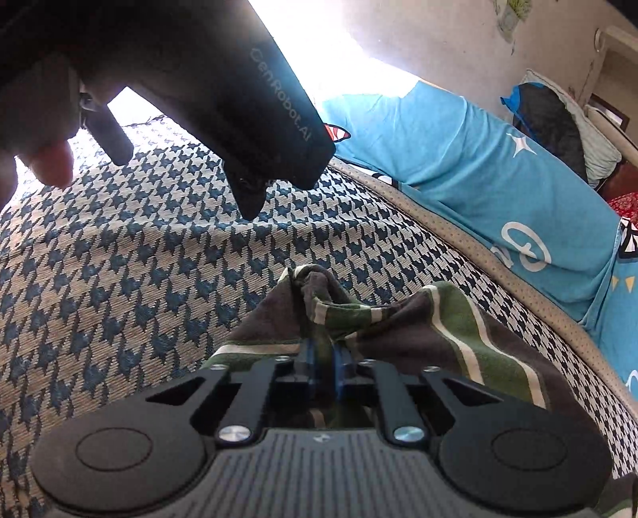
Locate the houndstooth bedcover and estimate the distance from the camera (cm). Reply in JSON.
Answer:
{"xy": [140, 287], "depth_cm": 14.7}

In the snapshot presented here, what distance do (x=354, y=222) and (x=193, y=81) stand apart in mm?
210

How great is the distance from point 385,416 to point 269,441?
0.088 ft

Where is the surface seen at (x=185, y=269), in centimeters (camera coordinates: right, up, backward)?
(-8.3, 0.4, -16.9)

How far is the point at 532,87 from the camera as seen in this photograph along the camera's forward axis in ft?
2.438

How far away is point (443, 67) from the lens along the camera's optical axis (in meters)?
0.833

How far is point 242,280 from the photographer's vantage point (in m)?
0.180

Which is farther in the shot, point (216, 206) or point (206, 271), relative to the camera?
point (216, 206)

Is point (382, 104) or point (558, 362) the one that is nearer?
point (558, 362)

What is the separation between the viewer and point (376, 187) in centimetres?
33.5

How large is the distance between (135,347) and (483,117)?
41.8 cm

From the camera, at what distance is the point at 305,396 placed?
8.7 cm

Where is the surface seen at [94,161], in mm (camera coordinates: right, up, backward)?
(-220, 112, -210)

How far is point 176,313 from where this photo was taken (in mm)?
146

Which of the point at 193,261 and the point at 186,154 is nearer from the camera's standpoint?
the point at 193,261

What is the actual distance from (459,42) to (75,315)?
4.236 feet

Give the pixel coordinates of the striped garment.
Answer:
[419, 331]

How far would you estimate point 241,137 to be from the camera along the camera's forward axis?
9.2 centimetres

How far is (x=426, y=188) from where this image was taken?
345mm
